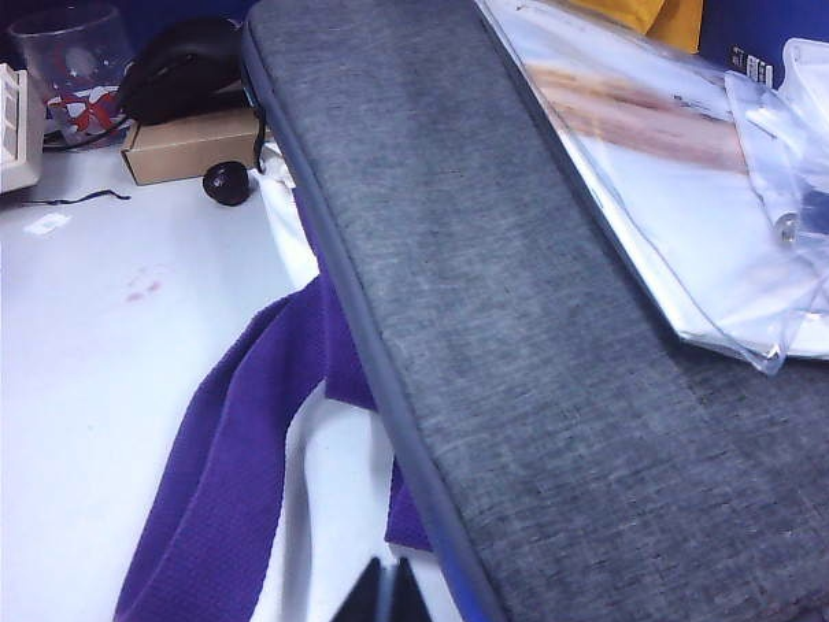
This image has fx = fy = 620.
<question>Suppose the cherry juice moved straight down the image without any sideways drift. Would it end up in the left half of the frame?</question>
<answer>Yes</answer>
<question>From the camera's view, which way, right or left, would the gripper need to slide to meet the cherry juice?</question>
<answer>Left</answer>
<question>In normalised coordinates running from -1 at the left edge to +1 at the right edge, is the grey case near <548, 343>'s horizontal coordinate negative or positive?</question>
<answer>Positive</answer>
